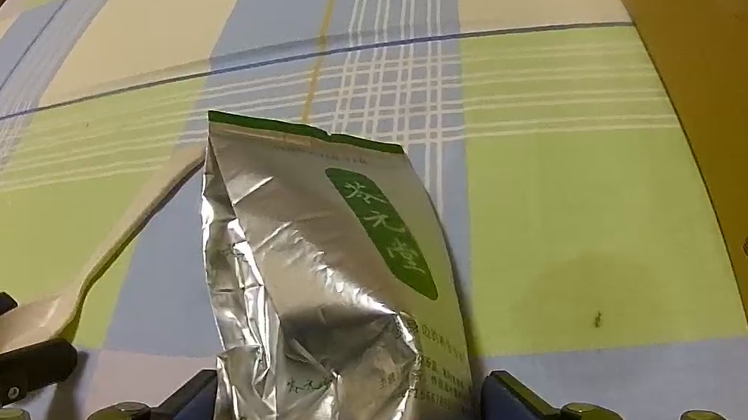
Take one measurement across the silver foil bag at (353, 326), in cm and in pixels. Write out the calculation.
Real span ≈ 6.1 cm
Edge pixels: (218, 327), (463, 326)
Apparent span = sqrt((463 - 218)^2 + (327 - 326)^2) = 245 px
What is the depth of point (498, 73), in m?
0.247
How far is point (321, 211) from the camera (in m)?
0.146
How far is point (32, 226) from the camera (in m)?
0.274
